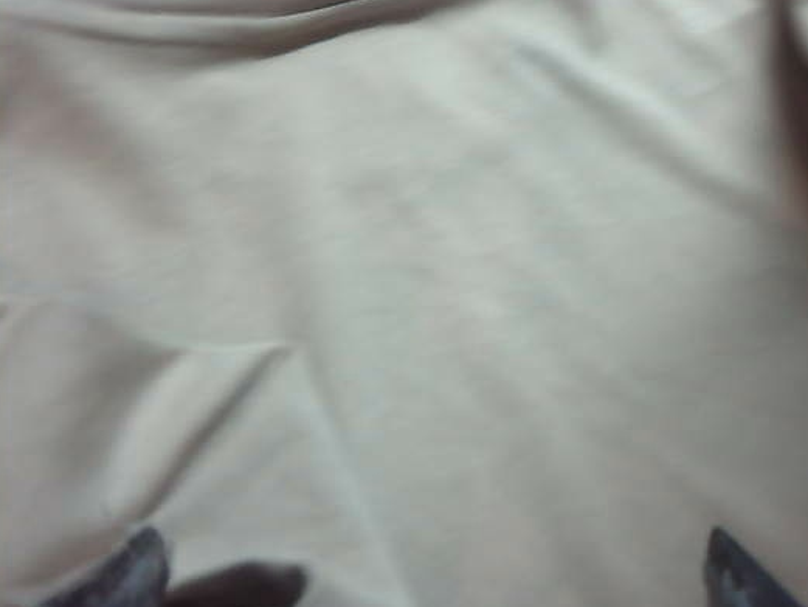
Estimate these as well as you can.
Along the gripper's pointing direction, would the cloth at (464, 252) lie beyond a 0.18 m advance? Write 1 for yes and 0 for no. 0
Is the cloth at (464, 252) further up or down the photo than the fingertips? up
